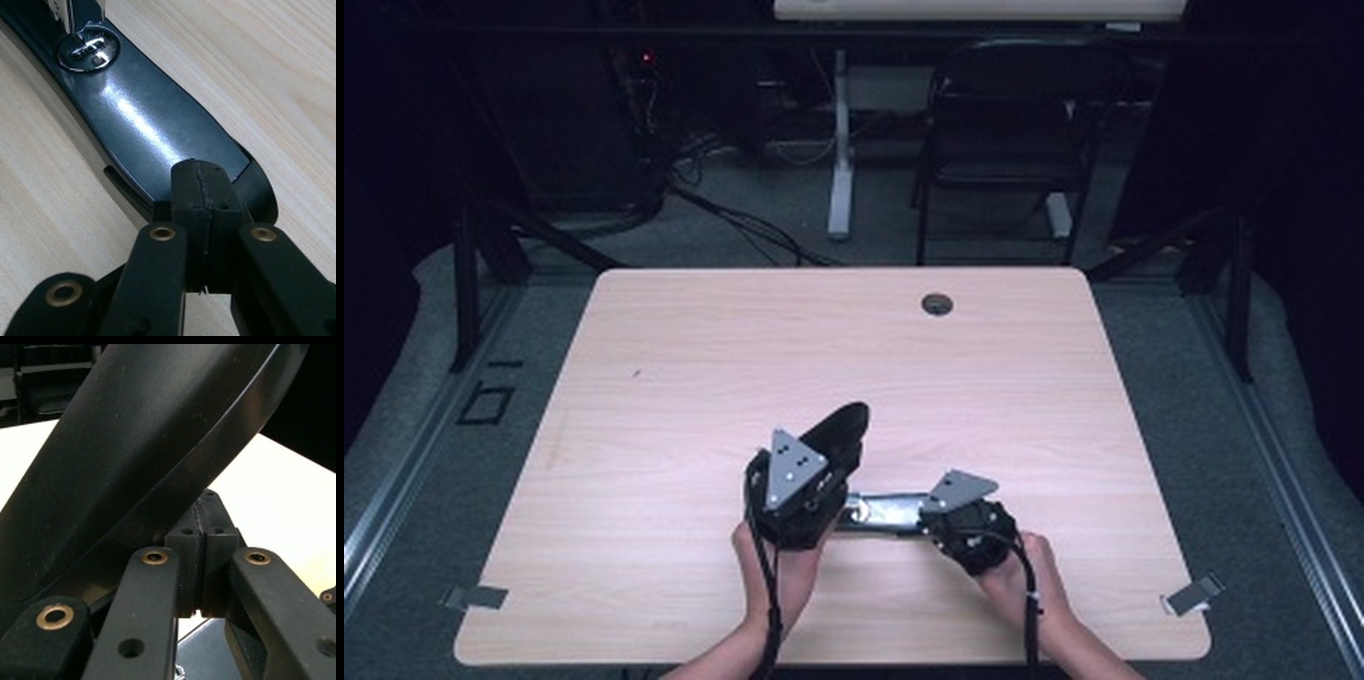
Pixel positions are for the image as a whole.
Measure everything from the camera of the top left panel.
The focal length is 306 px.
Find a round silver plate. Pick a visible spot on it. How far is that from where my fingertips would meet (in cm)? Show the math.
Where the fingertips would meet: pixel (191, 185), depth: about 11.2 cm
Round silver plate: pixel (90, 48), depth: about 13.2 cm
Forward = object depth - fingertip depth = 13.2 - 11.2 = 2.0 cm
Right of the fingertips: about -4.2 cm
Down from the fingertips: about -5.9 cm
Distance = sqrt(forward^2 + right^2 + down^2) = sqrt(2.0^2 + (-4.2)^2 + (-5.9)^2) = 7.5 cm
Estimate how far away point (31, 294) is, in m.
0.056
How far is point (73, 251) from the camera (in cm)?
11.3
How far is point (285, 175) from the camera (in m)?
0.141
